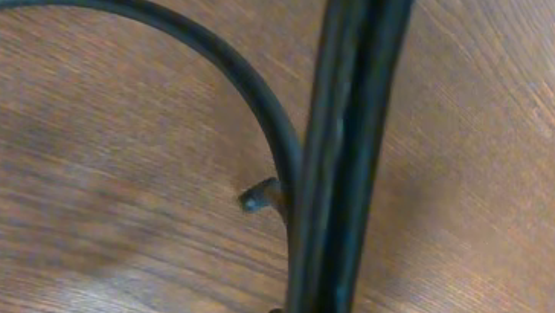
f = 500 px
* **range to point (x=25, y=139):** 0.162 m
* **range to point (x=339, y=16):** 0.047 m
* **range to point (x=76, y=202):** 0.174 m
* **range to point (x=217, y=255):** 0.206 m
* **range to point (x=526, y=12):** 0.265 m
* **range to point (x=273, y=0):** 0.191 m
